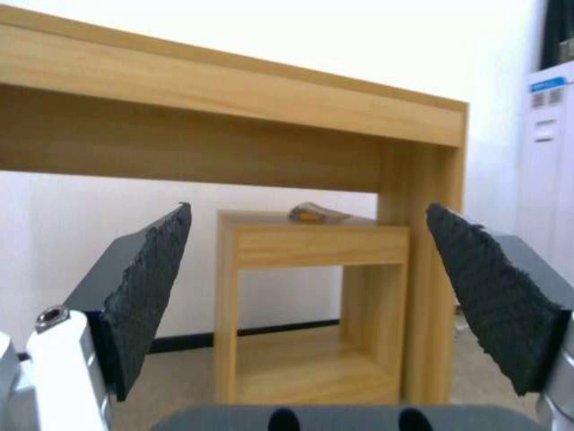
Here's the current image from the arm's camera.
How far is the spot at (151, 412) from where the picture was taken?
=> 36.2 in.
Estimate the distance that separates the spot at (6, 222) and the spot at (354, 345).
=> 52.4 in.
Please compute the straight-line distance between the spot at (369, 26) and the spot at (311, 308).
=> 45.3 in.
